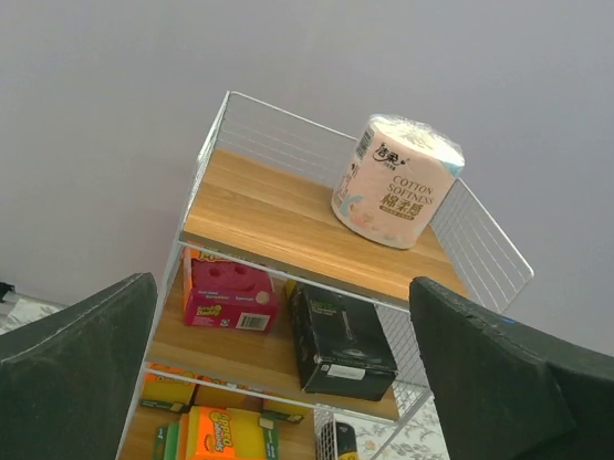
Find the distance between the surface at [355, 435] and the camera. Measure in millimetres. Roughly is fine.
693 millimeters or so.

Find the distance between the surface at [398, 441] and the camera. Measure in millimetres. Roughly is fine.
783 millimeters or so.

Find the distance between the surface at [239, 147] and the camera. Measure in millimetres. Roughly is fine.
583 millimeters or so.

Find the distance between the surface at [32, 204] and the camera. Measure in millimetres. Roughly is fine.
655 millimeters or so.

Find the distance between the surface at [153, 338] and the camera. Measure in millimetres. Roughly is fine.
459 millimeters or so.

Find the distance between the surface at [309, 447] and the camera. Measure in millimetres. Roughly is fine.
691 millimeters or so.

